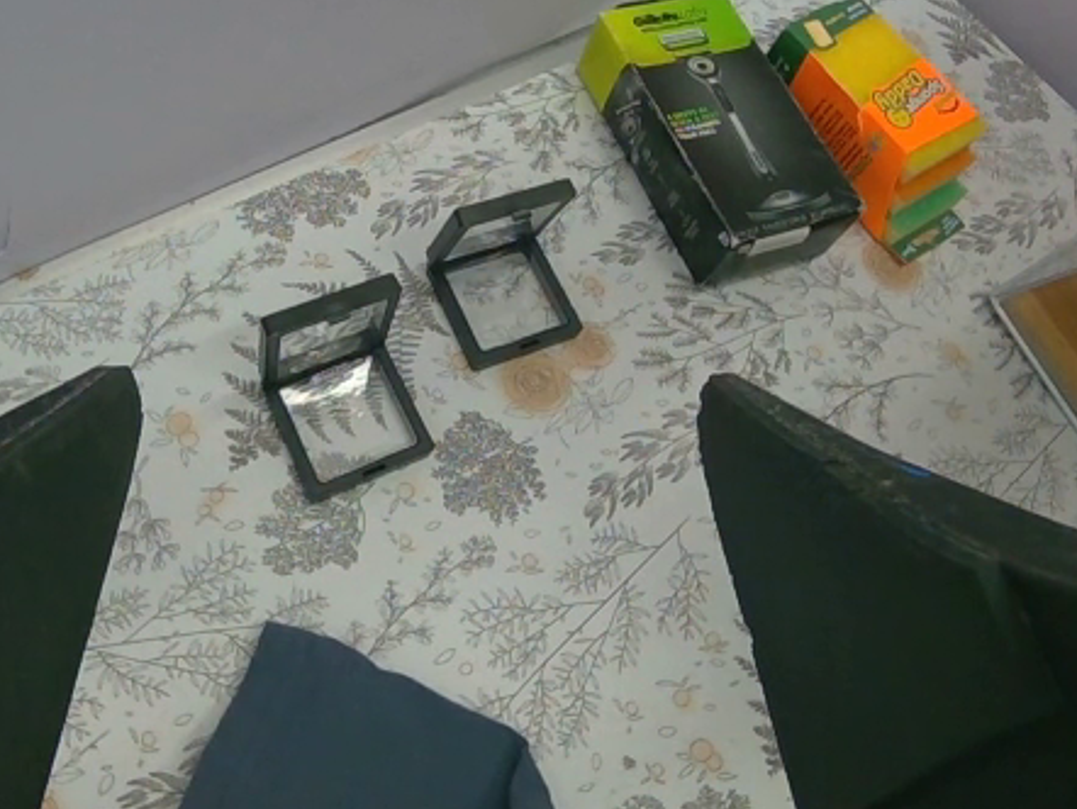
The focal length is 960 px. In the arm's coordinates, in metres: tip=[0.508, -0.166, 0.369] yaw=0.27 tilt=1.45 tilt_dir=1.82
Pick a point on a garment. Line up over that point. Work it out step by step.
Garment: pixel (332, 756)
Spot straight below the gripper: (310, 699)
Gap right in the image ~ 0.011 m
Gap up in the image ~ -0.021 m
Image right, in the arm's axes = (cos(yaw), sin(yaw)) = (cos(0.27), sin(0.27)) = (0.964, 0.267)
Image up, in the arm's axes = (-sin(yaw), cos(yaw)) = (-0.267, 0.964)
Move = gap right * image right + gap up * image up = 0.011 * (0.964, 0.267) + (-0.021) * (-0.267, 0.964) = (0.016, -0.017) m
Target = tip + move = (0.508, -0.166) + (0.016, -0.017) = (0.524, -0.183) m
Distance to move = sqrt(0.016**2 + (-0.017)**2) = 0.023 m
Already lined up (within 0.02 m)? 0.023 >= 0.02, so no
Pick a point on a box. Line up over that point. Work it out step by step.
Box: pixel (749, 196)
Spot straight below the gripper: (310, 699)
Gap right in the image ~ 0.202 m
Gap up in the image ~ 0.232 m
Image right, in the arm's axes = (cos(yaw), sin(yaw)) = (cos(0.27), sin(0.27)) = (0.964, 0.267)
Image up, in the arm's axes = (-sin(yaw), cos(yaw)) = (-0.267, 0.964)
Move = gap right * image right + gap up * image up = 0.202 * (0.964, 0.267) + 0.232 * (-0.267, 0.964) = (0.133, 0.278) m
Target = tip + move = (0.508, -0.166) + (0.133, 0.278) = (0.641, 0.112) m
Distance to move = sqrt(0.133**2 + 0.278**2) = 0.308 m
Already lined up (within 0.02 m)? 0.308 >= 0.02, so no
